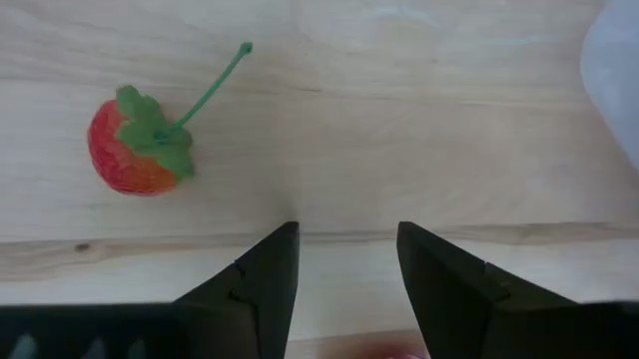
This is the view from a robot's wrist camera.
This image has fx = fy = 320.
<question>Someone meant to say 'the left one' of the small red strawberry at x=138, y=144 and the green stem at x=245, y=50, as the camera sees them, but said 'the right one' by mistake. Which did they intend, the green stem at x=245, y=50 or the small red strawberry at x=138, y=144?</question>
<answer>the small red strawberry</answer>
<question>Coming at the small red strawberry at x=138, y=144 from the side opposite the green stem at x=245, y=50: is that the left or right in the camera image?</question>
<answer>left</answer>
